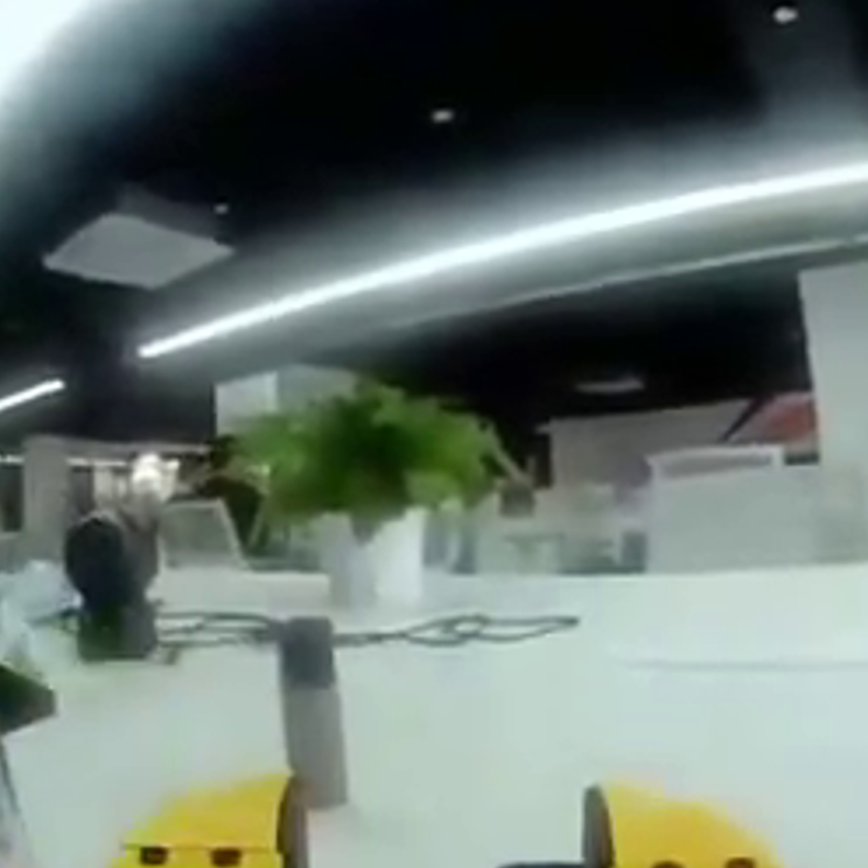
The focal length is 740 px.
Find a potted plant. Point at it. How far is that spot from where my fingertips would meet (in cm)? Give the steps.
Where the fingertips would meet: at (539, 737), depth ≈ 12.8 cm
Potted plant: at (351, 463), depth ≈ 94.8 cm
Ahead = object depth − fingertip depth = 94.8 − 12.8 = 82.0 cm
Right of the fingertips ≈ -17.4 cm
Down from the fingertips ≈ -1.9 cm
Distance = √(ahead² + right² + down²) = √(82.0² + (-17.4)² + (-1.9)²) = 83.8 cm
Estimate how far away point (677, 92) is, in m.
3.007
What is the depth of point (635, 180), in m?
3.793
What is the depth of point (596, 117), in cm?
319.1
